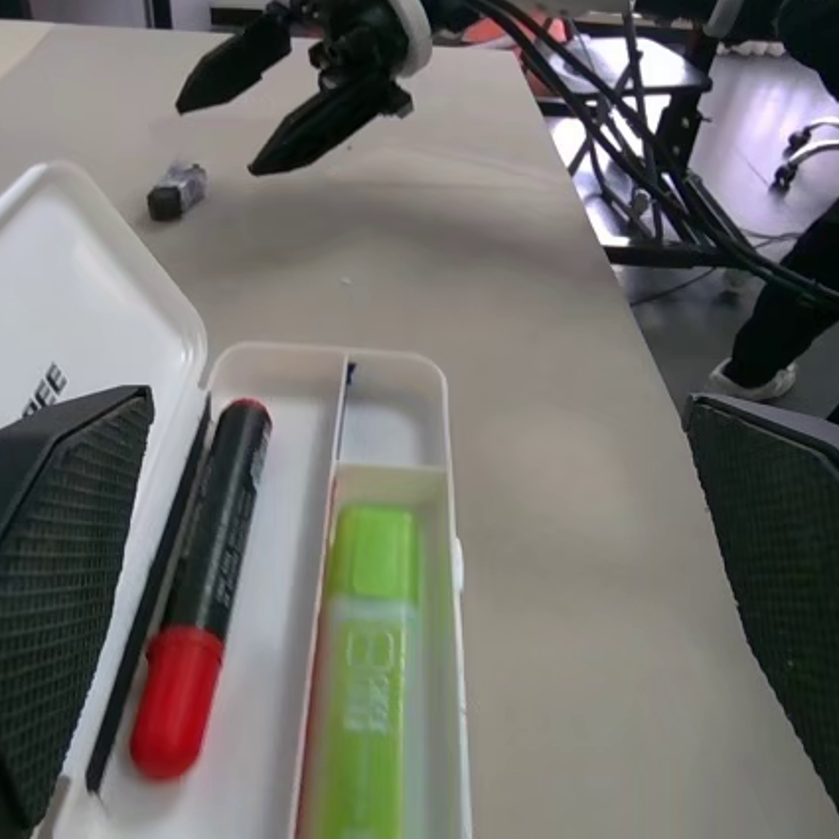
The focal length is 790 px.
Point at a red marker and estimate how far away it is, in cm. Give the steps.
Position in the image: (186, 650)
Edge pixels: (175, 583), (234, 596)
Span in the image = sqrt((234 - 175)^2 + (596 - 583)^2) = 60 px
Physical span ≈ 1.5 cm
Depth = focal length * physical span / span in the image = 790 * 1.5 / 60 = 19.8 cm
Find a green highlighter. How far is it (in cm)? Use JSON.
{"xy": [362, 778], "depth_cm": 16.1}
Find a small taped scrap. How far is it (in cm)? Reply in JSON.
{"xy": [182, 186], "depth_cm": 37.6}
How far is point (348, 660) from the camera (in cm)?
18.3
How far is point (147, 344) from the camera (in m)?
0.25
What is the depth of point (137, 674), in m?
0.19
